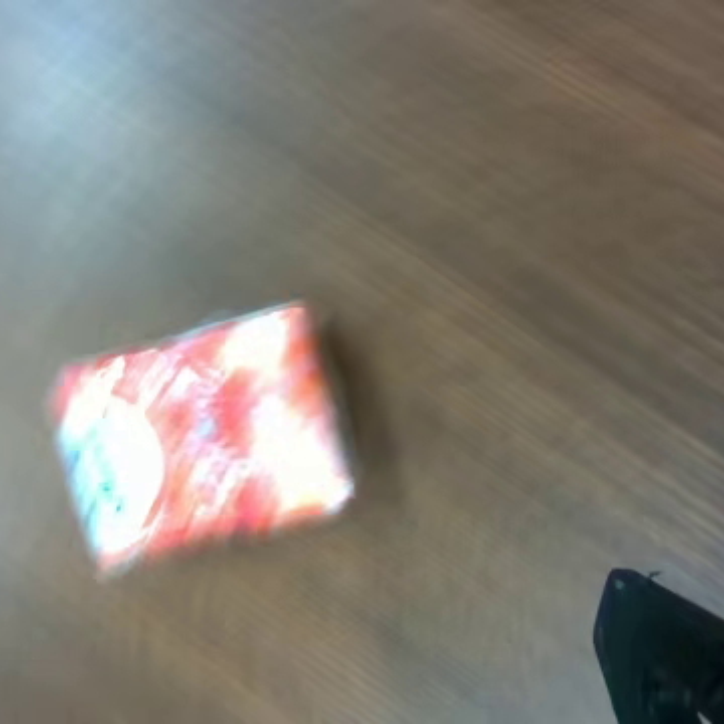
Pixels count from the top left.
What is the remaining forward travel for the fingers to reach the red-and-white packet, in cm? Just the number. 8
am i left of the red-and-white packet
Reply YES or NO. NO
